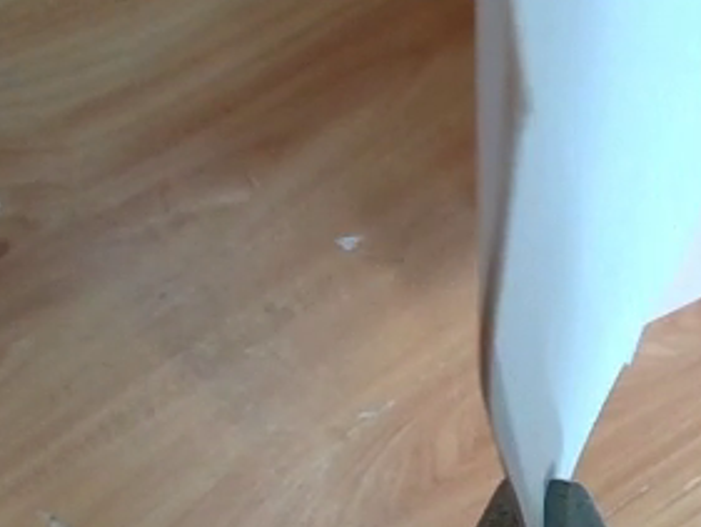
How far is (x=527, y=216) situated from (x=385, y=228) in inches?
2.08

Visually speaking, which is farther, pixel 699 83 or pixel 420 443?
pixel 420 443

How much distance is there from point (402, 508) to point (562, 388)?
9.2 centimetres

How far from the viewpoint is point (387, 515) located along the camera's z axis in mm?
220

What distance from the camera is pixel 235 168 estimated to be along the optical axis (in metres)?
0.159

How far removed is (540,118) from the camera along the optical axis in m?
0.118

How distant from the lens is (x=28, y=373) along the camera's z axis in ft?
0.546

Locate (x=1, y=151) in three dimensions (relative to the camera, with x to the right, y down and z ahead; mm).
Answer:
(-42, -13, 146)

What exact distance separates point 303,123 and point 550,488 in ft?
0.205

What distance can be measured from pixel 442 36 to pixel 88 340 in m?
0.068

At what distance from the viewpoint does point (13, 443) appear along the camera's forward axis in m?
0.174

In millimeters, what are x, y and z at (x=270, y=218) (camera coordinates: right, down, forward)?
(-11, -6, 166)

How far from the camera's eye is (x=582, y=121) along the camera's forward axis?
121mm

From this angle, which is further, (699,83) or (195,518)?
(195,518)

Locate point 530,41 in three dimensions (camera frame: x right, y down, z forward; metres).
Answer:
(0.019, -0.023, 0.114)

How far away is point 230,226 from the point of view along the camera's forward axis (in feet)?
0.540

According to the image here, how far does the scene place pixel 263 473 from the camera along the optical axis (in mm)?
198

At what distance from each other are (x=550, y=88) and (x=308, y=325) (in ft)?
0.250

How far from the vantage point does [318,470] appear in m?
0.203

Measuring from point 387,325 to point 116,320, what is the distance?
0.149 feet
